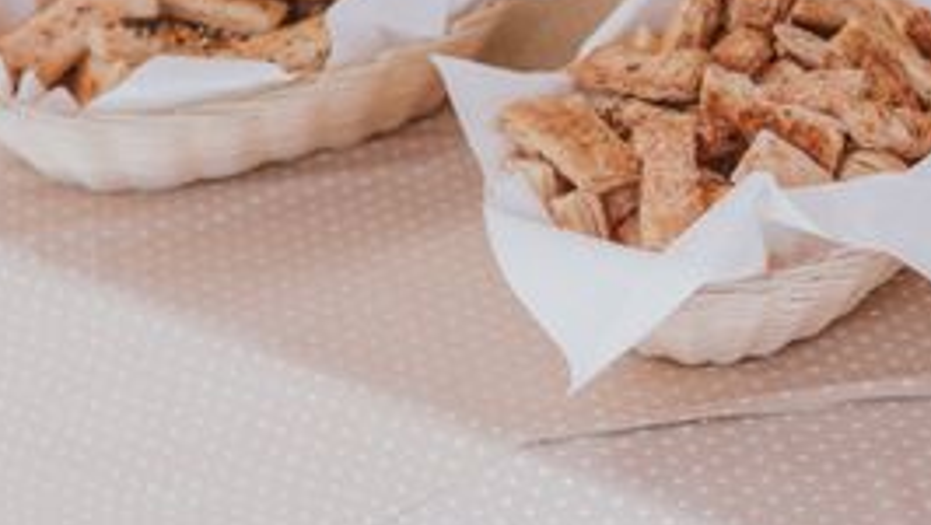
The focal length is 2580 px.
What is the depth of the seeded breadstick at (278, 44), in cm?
126.1
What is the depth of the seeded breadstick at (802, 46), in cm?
122.1
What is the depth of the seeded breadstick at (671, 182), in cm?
112.1
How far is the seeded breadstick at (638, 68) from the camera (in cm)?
120.7
